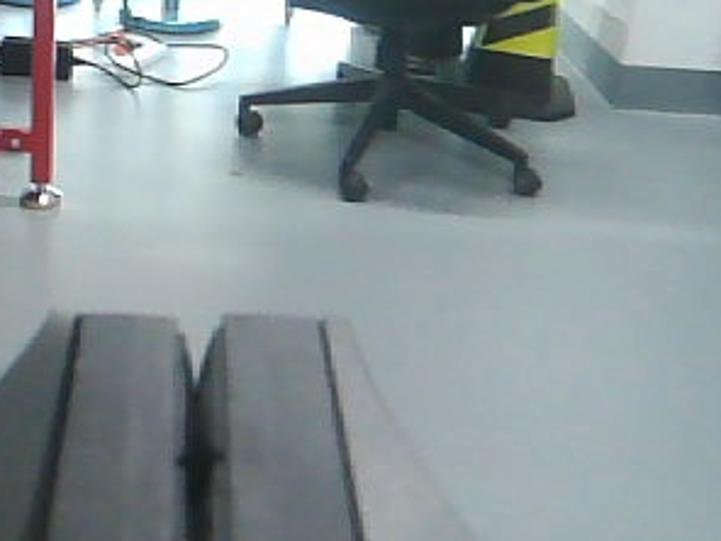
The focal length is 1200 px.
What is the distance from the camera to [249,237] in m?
2.165

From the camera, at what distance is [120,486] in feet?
0.304

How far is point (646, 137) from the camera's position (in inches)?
112.85

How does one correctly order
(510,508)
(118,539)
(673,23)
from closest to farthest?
(118,539)
(510,508)
(673,23)

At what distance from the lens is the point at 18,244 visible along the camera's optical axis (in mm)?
2038

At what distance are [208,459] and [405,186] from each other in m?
2.370

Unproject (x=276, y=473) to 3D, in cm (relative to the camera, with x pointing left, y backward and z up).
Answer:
(0.7, -9.7, -1.6)

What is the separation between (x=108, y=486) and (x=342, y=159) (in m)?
2.480

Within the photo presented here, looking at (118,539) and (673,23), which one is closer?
(118,539)

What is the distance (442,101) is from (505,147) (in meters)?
0.171

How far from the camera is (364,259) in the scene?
2149 mm

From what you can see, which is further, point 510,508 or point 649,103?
point 649,103

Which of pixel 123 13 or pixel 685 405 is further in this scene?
pixel 123 13

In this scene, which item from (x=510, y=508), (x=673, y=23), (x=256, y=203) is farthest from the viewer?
(x=673, y=23)

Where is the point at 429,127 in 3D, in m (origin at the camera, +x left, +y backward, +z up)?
(-0.161, -2.793, 0.329)

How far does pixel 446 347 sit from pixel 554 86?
1264mm

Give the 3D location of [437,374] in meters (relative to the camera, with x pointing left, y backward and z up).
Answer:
(-0.111, -1.842, -0.150)

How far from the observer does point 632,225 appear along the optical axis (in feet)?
7.922

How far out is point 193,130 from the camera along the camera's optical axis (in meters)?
2.614

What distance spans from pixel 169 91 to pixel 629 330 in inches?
50.93

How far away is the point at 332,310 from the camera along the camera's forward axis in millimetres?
1959

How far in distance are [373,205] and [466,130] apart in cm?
31.1

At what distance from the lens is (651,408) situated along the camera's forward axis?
1834 mm
